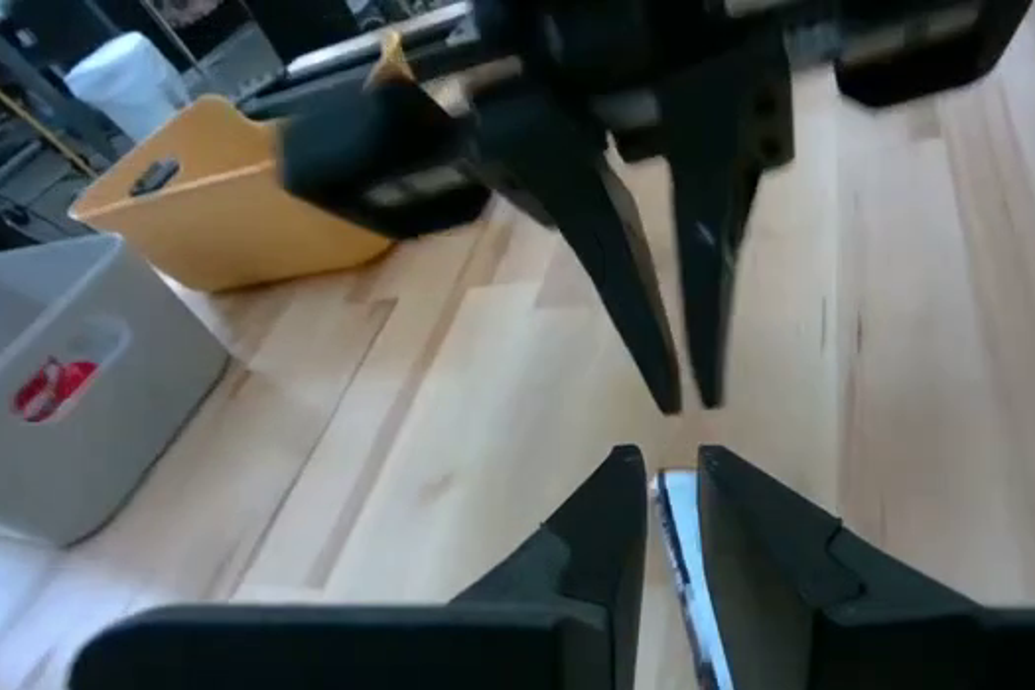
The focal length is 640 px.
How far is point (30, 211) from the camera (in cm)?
353.7
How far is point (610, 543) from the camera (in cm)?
7.0
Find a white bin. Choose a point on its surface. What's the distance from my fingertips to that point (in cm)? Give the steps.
Where the fingertips would meet: at (672, 472), depth ≈ 11.0 cm
White bin: at (79, 312), depth ≈ 28.4 cm
Forward = object depth - fingertip depth = 28.4 - 11.0 = 17.4 cm
Right of the fingertips ≈ -25.0 cm
Down from the fingertips ≈ -4.1 cm
Total distance = √(forward² + right² + down²) = √(17.4² + (-25.0)² + (-4.1)²) = 30.7 cm
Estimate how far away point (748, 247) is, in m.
0.271
